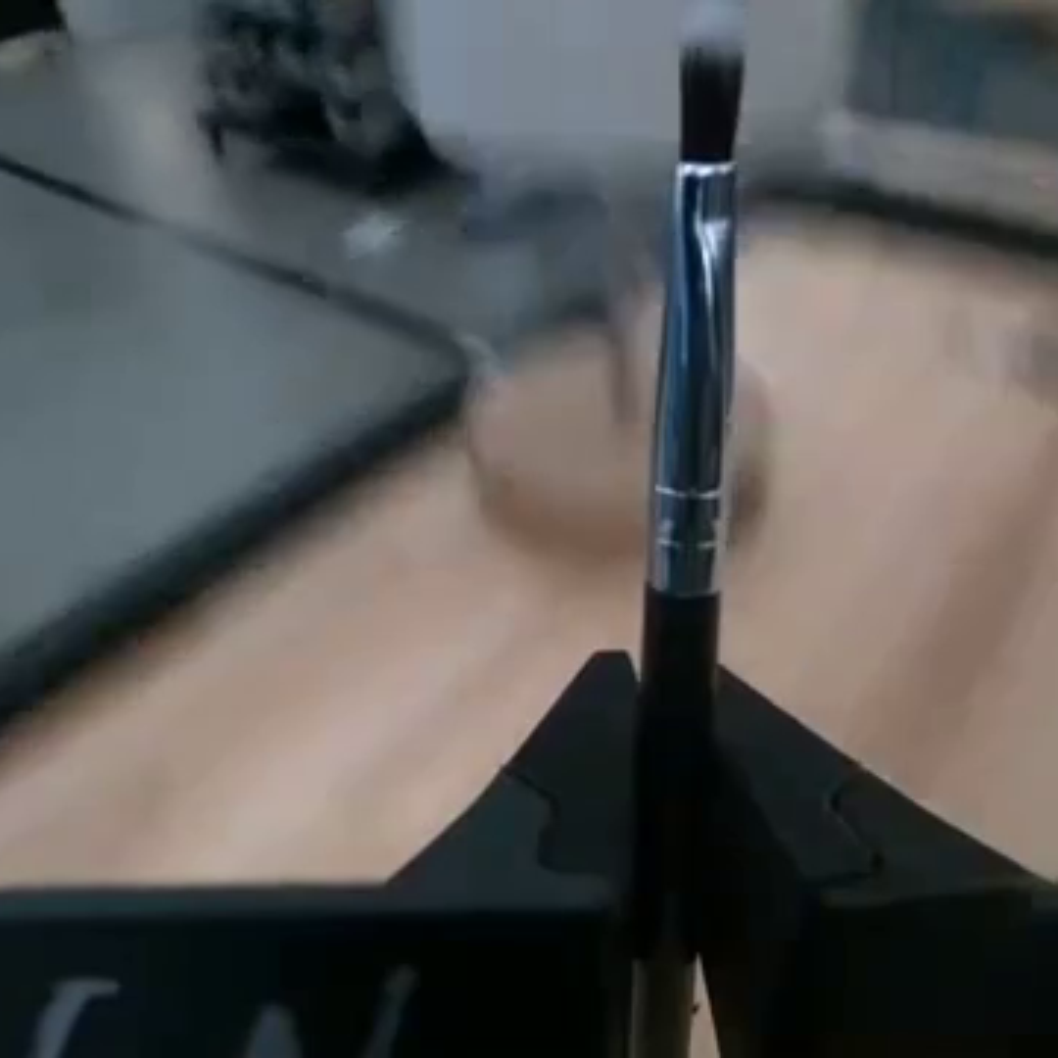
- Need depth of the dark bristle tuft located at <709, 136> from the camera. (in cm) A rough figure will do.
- 8 centimeters
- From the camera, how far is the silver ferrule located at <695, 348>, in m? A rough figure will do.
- 0.08 meters
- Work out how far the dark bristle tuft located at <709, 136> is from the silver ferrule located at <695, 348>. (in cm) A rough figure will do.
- 2 centimeters
